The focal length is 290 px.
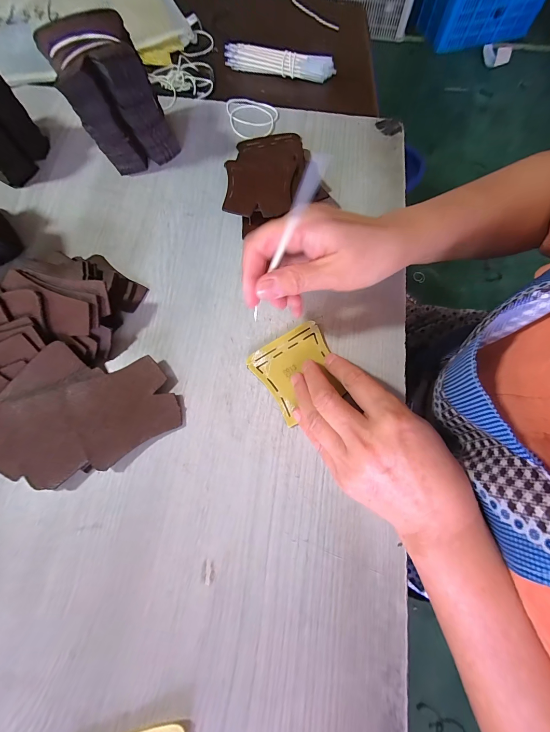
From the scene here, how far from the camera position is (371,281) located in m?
0.214

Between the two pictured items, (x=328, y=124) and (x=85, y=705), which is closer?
(x=85, y=705)

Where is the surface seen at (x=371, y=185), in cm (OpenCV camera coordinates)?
(11.5, -21.4, 32.5)

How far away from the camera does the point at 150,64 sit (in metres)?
0.396

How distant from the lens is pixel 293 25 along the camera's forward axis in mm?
433

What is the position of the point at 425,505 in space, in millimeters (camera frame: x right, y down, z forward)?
(102, 93, 194)

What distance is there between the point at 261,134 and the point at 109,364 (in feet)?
1.083

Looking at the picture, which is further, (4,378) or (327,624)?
(4,378)

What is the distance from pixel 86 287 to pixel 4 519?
19.7 centimetres

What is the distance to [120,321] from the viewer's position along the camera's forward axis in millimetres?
288

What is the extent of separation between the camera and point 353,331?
0.277 m

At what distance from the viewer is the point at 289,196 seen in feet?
0.967

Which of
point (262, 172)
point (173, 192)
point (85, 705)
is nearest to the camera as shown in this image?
point (85, 705)

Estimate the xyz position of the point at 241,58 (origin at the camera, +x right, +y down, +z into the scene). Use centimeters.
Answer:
(-4.4, -42.0, 37.5)

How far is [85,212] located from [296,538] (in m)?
0.394

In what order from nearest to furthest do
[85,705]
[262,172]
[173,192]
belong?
[85,705]
[262,172]
[173,192]

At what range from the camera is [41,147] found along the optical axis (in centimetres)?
35.2

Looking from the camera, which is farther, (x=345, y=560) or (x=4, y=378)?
(x=4, y=378)

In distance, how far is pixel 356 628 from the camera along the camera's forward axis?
0.732ft

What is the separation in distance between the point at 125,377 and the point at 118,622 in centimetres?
18.1

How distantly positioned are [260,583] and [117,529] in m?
0.121

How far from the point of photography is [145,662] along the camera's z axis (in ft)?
0.738

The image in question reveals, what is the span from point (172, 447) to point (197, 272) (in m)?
0.173
